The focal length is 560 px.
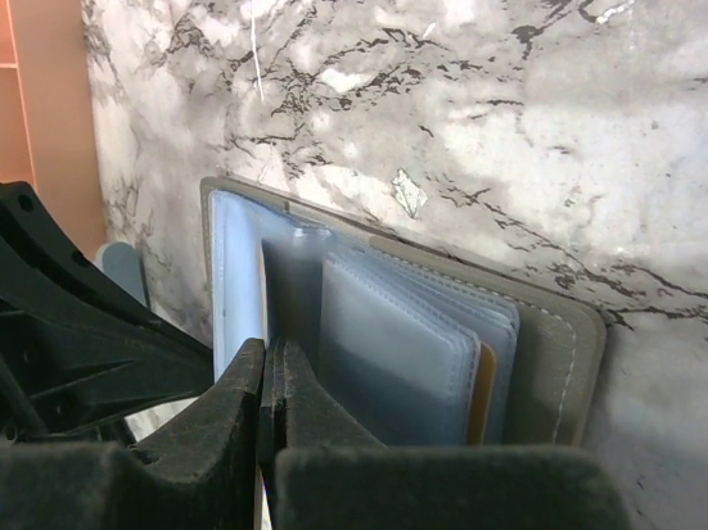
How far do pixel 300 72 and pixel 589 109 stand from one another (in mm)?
89

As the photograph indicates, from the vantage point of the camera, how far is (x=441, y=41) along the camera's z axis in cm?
11.8

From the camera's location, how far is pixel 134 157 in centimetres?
30.2

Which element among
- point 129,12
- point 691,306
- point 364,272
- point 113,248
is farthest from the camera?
point 113,248

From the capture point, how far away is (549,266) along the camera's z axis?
107mm

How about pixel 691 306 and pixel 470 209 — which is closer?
pixel 691 306

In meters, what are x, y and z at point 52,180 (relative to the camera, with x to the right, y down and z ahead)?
(-0.202, -0.057, 0.354)

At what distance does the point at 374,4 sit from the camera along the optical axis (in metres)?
0.13

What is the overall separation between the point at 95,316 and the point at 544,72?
0.586ft

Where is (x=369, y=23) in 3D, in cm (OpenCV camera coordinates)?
(0.3, -5.7, 13.4)

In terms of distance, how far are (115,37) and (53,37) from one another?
0.235ft

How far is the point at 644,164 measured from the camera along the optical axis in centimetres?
9.1

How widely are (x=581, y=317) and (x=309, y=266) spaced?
0.247ft

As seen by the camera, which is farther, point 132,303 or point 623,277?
point 132,303

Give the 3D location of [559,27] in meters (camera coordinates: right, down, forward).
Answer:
(0.034, -0.040, 0.098)

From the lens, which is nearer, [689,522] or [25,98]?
[689,522]

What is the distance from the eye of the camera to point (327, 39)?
14.8 cm

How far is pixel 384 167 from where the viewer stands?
13.8cm

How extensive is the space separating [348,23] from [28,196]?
0.16m

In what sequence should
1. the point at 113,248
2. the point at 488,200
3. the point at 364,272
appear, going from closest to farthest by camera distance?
the point at 488,200, the point at 364,272, the point at 113,248

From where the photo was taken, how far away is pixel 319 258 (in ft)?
0.50

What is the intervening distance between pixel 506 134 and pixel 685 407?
0.06 meters

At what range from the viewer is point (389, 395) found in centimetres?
13.2
